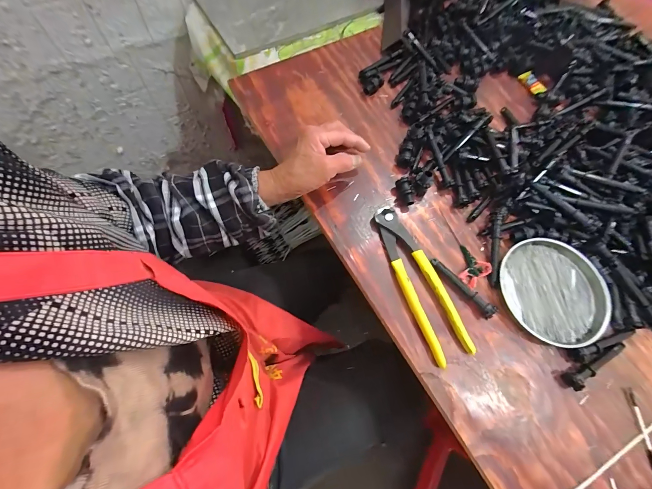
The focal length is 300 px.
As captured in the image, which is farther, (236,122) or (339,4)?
(236,122)

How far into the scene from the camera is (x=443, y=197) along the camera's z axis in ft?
1.422

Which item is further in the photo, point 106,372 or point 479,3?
point 479,3

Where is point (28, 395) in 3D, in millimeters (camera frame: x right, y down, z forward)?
(-143, 73, 143)

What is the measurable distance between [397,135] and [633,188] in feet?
1.062

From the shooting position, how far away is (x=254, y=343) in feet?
1.611

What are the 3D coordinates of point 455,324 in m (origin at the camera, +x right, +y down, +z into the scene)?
(0.155, 0.096, 0.356)

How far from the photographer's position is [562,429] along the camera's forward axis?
0.333 meters

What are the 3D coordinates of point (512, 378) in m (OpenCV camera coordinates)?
(0.219, 0.157, 0.348)

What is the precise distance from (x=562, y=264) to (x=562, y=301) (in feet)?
0.162

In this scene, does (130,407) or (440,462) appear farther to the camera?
(440,462)

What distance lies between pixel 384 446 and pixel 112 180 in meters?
1.036

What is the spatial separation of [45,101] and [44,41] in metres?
0.116

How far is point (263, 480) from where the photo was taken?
14.73 inches

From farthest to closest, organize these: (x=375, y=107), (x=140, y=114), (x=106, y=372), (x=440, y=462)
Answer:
(x=440, y=462) > (x=140, y=114) > (x=375, y=107) > (x=106, y=372)

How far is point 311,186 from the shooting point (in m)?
0.375

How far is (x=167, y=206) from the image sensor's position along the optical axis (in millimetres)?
345

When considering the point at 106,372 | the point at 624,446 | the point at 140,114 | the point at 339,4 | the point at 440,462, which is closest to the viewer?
the point at 106,372

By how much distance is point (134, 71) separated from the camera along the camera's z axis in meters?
0.619

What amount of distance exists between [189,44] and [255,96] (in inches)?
10.69

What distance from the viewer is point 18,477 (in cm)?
12.9

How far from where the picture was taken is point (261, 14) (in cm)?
55.6

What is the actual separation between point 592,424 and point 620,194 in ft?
0.971
